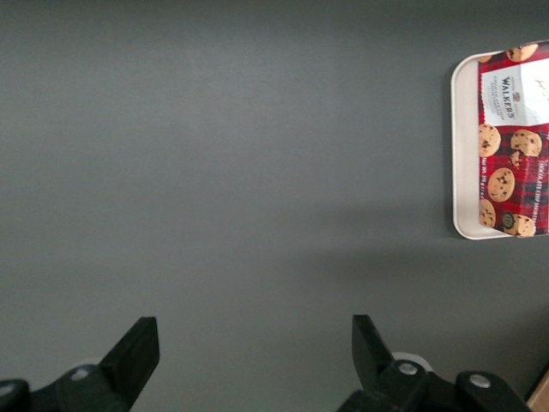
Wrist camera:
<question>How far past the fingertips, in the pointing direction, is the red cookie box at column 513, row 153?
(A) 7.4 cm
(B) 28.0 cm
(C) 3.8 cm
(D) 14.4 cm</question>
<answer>(B)</answer>
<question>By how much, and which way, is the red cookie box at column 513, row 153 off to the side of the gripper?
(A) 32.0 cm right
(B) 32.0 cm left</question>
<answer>(A)</answer>
